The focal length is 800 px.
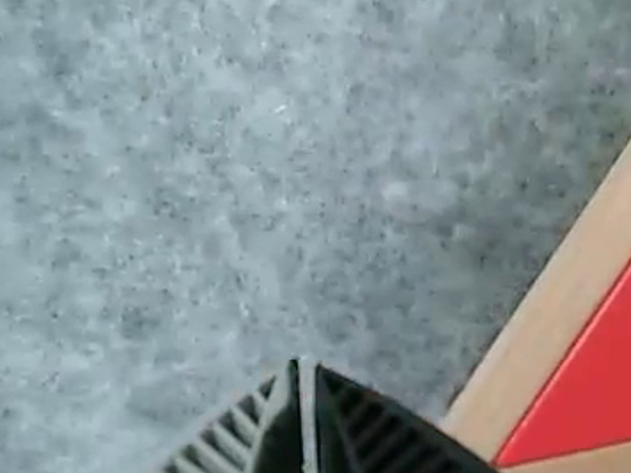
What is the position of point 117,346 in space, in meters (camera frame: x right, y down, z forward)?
(-0.036, 0.020, 0.150)

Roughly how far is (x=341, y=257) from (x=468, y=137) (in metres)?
0.03

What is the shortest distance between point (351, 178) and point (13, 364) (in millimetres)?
70

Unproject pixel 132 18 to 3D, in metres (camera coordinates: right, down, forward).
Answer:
(-0.032, -0.039, 0.150)

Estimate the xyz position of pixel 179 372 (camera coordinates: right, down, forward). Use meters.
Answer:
(-0.025, 0.025, 0.150)

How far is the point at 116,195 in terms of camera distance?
150 mm

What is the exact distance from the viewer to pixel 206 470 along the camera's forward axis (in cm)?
10.6

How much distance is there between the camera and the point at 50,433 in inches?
5.96

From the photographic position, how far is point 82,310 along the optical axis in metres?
0.15

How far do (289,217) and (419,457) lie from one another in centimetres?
5.8

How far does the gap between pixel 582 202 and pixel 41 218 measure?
0.324 feet

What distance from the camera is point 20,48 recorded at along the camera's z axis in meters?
0.15

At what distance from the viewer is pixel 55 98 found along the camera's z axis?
0.494ft

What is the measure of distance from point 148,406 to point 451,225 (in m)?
0.07

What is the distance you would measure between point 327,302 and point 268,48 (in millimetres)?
47

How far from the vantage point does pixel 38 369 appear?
0.496 feet

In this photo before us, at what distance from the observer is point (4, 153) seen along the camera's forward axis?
0.496 ft

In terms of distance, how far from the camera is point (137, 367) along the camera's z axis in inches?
5.92
